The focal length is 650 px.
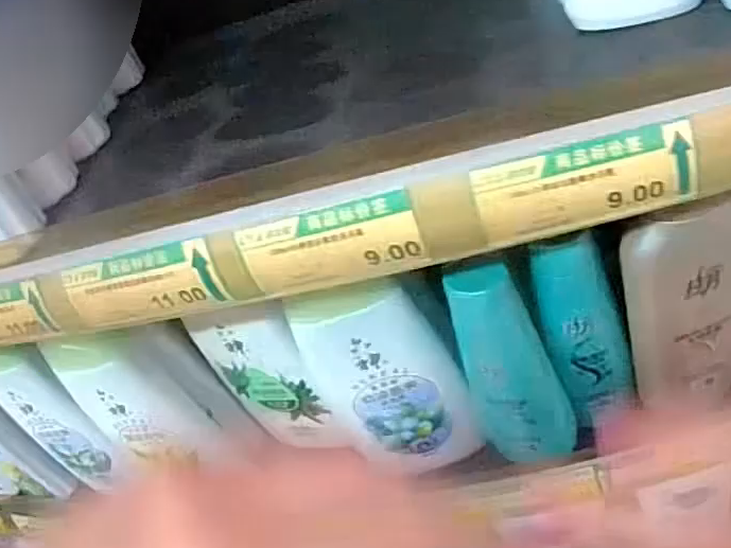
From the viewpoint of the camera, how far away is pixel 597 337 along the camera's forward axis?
37.4 cm

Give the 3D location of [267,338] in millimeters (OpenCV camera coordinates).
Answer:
(-63, 42, 413)

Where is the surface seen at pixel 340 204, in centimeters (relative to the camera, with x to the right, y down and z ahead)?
(-1.0, -2.7, 25.6)

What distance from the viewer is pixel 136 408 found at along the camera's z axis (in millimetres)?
424

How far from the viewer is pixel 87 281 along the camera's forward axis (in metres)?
0.295

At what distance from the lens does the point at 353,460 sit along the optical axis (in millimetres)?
503

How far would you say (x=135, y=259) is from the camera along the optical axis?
0.934 feet

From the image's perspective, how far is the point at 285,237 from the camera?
0.266m

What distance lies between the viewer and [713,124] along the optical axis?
0.717 feet

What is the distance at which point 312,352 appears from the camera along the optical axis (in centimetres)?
37.4

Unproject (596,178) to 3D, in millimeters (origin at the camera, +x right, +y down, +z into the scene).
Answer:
(88, -35, 235)

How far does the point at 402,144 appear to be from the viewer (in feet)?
0.857
